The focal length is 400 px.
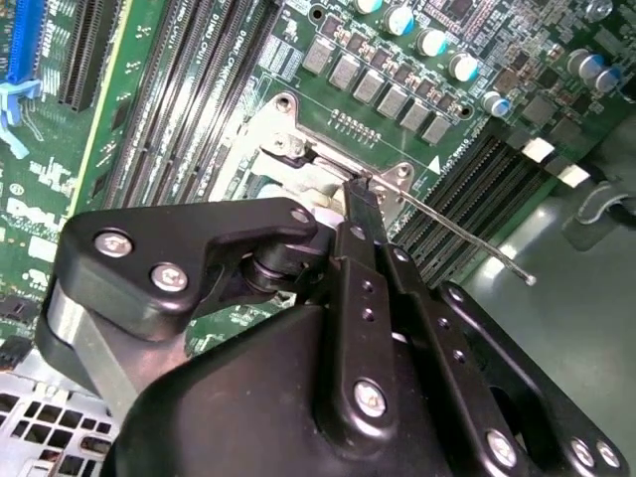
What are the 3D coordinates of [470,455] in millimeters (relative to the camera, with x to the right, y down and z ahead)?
(26, 37, 65)

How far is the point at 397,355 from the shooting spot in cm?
9.1

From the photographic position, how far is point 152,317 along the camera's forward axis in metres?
0.068

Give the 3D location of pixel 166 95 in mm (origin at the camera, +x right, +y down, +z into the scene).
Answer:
(-55, -51, 144)

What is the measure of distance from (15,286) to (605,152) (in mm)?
276

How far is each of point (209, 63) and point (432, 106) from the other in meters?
0.083

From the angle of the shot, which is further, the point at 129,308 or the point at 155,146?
the point at 155,146

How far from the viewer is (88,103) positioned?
14.2 centimetres

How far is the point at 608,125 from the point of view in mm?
154

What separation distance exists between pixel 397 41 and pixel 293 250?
3.28 inches

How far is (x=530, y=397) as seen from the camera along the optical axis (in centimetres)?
9.5

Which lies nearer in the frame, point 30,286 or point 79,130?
point 79,130

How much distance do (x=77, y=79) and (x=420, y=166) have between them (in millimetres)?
130

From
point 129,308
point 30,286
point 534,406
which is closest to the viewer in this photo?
point 129,308

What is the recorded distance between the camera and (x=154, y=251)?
0.252 feet

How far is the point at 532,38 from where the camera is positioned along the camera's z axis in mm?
136

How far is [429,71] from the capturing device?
14.1cm

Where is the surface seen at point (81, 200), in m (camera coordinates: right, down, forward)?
(-0.083, -0.012, 0.137)

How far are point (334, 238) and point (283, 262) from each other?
0.019m

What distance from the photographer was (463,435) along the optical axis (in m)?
0.069

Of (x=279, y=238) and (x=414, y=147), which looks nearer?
(x=279, y=238)

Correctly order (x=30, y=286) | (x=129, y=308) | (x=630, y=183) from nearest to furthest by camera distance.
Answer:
(x=129, y=308) → (x=630, y=183) → (x=30, y=286)

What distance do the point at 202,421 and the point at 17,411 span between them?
0.896 ft
